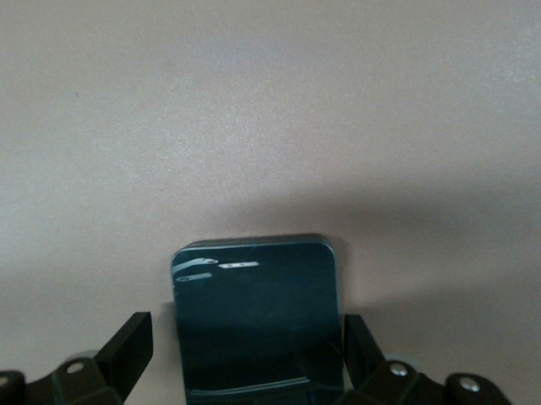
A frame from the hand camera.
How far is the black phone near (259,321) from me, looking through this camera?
It's 14.4 centimetres away.

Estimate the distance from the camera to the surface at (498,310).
Looks like 14.5 centimetres.

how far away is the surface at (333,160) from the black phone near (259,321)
About 8.0 centimetres, straight-line.

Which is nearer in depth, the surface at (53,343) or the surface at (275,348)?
The surface at (275,348) is in front.

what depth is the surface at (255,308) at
The camera is 14.4 centimetres from the surface at (255,308).

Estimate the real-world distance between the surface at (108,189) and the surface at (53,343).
Close to 8.9 centimetres.

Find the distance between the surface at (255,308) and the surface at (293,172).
About 6.4 centimetres apart.

